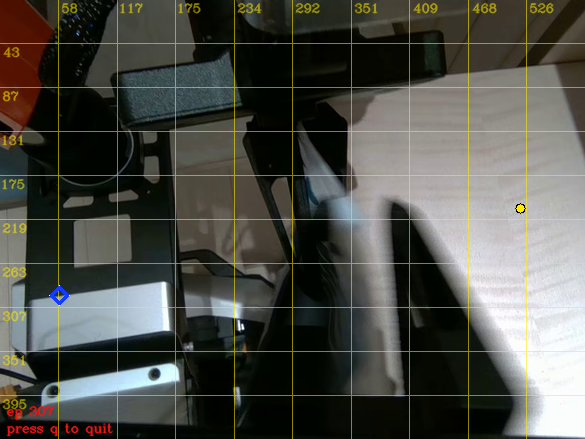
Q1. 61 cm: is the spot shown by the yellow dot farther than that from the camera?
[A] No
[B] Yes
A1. [A]

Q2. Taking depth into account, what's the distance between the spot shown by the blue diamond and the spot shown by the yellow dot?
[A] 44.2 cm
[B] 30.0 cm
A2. [A]

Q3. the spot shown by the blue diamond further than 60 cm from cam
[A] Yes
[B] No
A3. [B]

